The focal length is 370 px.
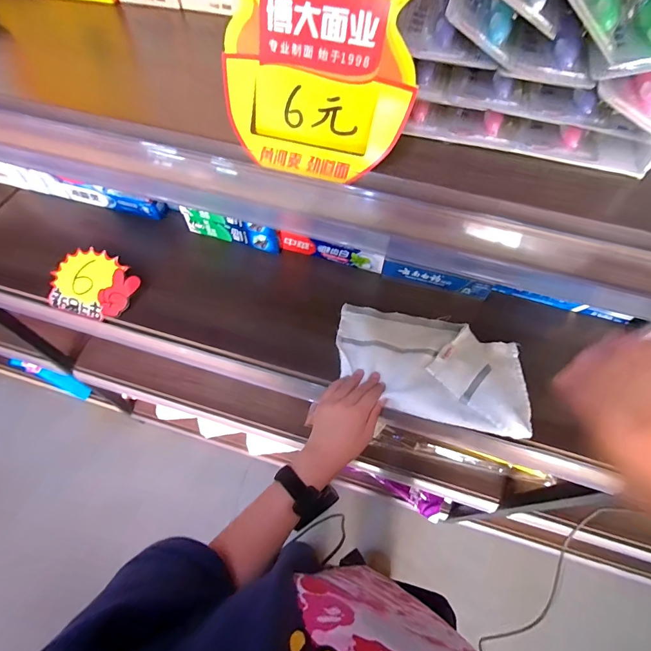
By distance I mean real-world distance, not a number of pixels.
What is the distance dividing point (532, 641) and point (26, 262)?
125.4 centimetres

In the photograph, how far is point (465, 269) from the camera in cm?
30.6

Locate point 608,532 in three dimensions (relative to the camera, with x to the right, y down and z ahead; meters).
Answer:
(0.472, 0.345, 0.619)

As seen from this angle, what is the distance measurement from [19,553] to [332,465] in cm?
166.5

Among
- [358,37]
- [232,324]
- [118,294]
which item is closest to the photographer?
[358,37]

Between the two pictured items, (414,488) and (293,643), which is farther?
(414,488)

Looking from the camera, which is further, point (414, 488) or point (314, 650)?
point (414, 488)

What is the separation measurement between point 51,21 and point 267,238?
1.234 ft

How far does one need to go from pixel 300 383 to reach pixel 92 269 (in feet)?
1.363

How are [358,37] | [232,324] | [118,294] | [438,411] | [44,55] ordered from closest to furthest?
[358,37] < [44,55] < [438,411] < [118,294] < [232,324]

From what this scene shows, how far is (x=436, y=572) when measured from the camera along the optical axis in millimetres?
1128

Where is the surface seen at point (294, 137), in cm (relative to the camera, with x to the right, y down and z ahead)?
(-2.1, -12.7, 25.1)

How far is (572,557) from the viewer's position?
0.673m

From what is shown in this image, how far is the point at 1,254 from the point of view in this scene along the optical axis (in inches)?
30.76

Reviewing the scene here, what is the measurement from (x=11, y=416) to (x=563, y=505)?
6.287 feet

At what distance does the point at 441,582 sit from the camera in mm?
1103

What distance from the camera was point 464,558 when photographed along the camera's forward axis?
1079 mm

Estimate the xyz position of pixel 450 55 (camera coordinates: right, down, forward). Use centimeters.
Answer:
(7.7, -16.6, 22.8)

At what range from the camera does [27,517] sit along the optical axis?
1.448 m

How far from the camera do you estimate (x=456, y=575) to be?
3.545 feet

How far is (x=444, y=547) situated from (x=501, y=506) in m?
0.370

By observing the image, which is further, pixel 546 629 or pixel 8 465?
pixel 8 465

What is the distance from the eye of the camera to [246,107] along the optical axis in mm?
247
